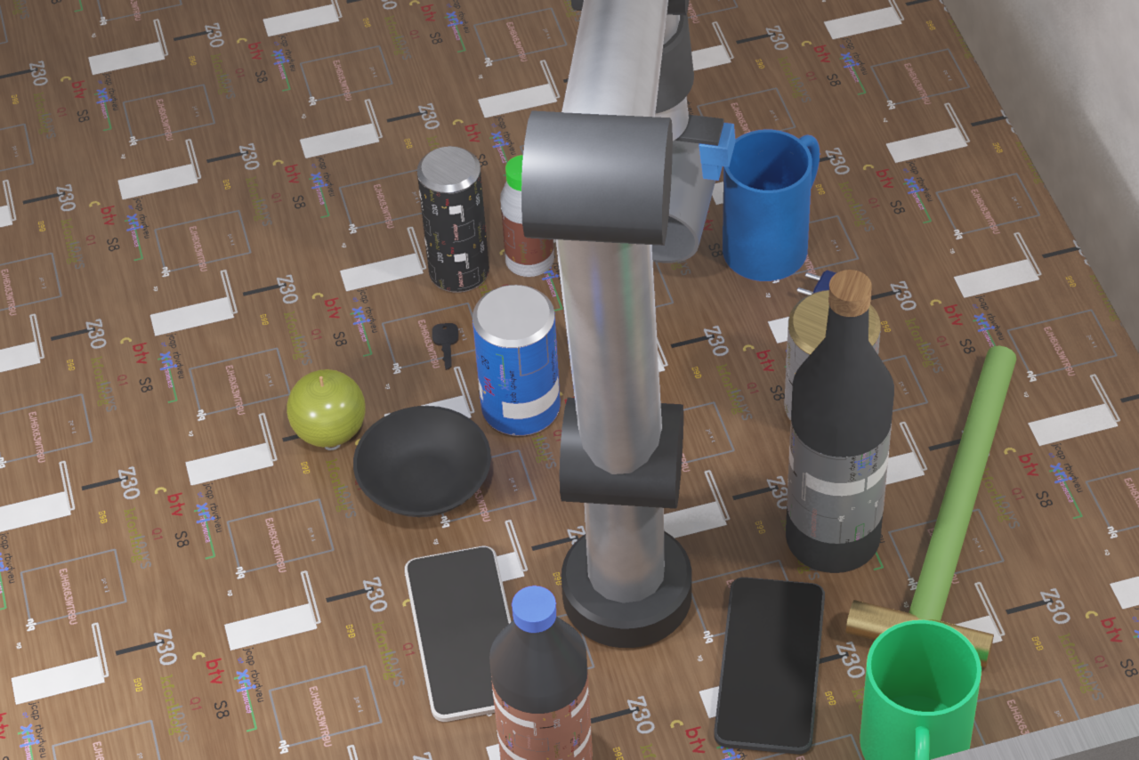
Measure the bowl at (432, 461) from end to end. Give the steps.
Real span ~ 11.2 cm
Endpoints: (353, 461), (490, 461)
Apparent span = 490 - 353 = 137 px
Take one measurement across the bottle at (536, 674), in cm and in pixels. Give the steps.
Real span ~ 6.8 cm
Endpoints: (491, 677), (587, 671)
Apparent span = sqrt((587 - 491)**2 + (677 - 671)**2) = 96 px
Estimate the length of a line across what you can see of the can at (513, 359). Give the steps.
Real span ~ 6.4 cm
Endpoints: (477, 362), (556, 357)
Apparent span = sqrt((556 - 477)**2 + (362 - 357)**2) = 79 px
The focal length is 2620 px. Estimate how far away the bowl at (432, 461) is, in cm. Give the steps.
Depth = focal length * real span / apparent span = 2620 * 11.2 / 137 = 214.2 cm
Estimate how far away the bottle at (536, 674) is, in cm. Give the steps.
Depth = focal length * real span / apparent span = 2620 * 6.8 / 96 = 185.6 cm
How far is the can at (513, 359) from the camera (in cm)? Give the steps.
Depth = focal length * real span / apparent span = 2620 * 6.4 / 79 = 212.3 cm
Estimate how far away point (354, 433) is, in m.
2.158
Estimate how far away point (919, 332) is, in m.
2.230
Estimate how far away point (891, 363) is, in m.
2.210
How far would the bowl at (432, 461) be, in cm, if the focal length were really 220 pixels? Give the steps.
Depth = focal length * real span / apparent span = 220 * 11.2 / 137 = 18.0 cm
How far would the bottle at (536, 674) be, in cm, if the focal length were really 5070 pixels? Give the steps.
Depth = focal length * real span / apparent span = 5070 * 6.8 / 96 = 359.1 cm
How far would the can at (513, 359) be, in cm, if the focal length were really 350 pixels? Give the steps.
Depth = focal length * real span / apparent span = 350 * 6.4 / 79 = 28.4 cm
